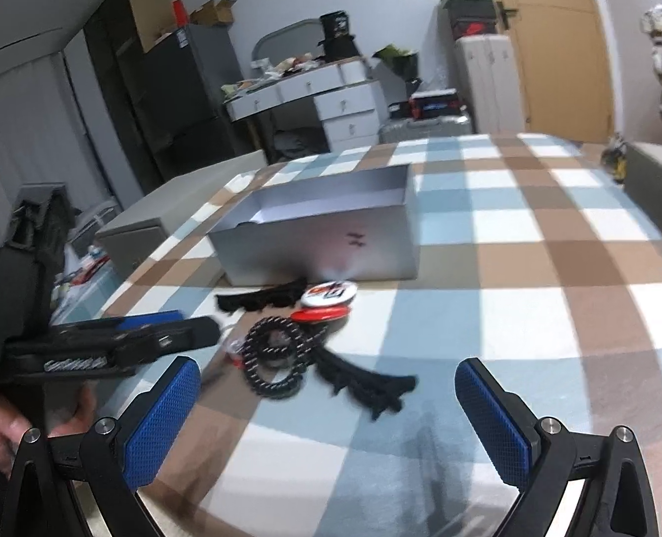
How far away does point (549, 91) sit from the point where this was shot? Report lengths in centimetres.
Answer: 140.6
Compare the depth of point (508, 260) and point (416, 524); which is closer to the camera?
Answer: point (416, 524)
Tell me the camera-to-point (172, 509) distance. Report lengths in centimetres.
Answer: 11.6
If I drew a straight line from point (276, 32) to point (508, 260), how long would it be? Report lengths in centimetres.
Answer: 228.1
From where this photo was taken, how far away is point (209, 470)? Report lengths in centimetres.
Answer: 13.8
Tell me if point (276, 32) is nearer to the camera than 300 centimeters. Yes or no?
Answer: yes
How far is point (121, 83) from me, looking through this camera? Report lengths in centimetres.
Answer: 182.3
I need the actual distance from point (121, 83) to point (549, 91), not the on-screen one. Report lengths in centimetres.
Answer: 334.9
